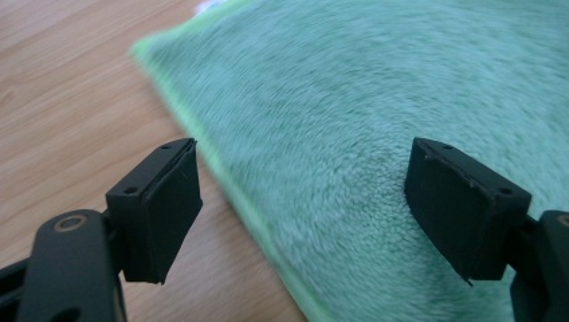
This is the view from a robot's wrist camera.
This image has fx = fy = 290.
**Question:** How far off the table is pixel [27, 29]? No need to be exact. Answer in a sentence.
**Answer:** Its height is 0 millimetres.

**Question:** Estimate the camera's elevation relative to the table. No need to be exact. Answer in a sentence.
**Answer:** It's 108 millimetres up.

